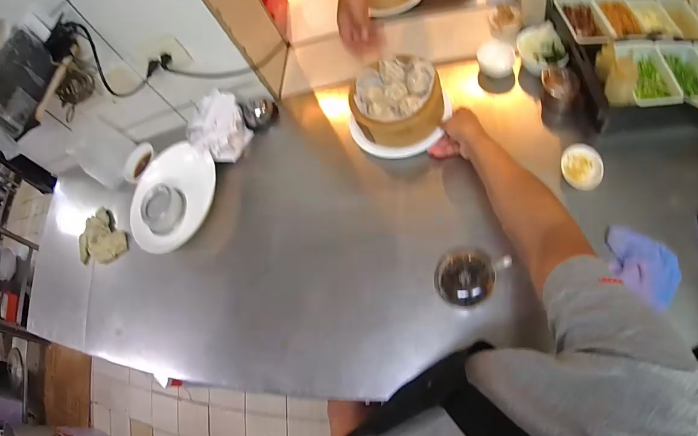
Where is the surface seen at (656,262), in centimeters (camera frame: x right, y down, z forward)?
(45.6, 7.7, 40.9)

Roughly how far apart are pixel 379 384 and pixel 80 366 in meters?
2.303

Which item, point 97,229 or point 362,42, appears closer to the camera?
point 362,42

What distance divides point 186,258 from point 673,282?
872 millimetres

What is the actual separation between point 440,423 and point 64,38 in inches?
33.72

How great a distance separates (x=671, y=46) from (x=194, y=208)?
100.2 cm

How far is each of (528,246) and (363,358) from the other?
1.046 feet

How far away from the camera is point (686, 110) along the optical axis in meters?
0.473

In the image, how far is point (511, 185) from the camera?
417mm

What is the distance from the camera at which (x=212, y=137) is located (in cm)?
72.5

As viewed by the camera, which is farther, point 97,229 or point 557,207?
point 97,229

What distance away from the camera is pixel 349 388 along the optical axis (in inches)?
22.25

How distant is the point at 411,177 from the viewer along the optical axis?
619 mm

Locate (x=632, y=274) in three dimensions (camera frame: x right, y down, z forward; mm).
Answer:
(403, 90, 412)

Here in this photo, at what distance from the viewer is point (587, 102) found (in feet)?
1.821

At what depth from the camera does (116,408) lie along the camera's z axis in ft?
5.462

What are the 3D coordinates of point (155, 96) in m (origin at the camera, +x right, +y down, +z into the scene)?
(-0.457, -0.275, 0.750)

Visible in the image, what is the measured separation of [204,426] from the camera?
4.775 ft

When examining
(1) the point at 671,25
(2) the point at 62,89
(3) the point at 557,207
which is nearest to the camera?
(3) the point at 557,207

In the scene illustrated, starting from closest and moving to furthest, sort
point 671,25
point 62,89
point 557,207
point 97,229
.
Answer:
point 557,207
point 671,25
point 62,89
point 97,229

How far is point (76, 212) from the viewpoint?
0.947 m

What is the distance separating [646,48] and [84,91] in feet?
3.917

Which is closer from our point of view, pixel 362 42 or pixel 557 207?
pixel 557 207
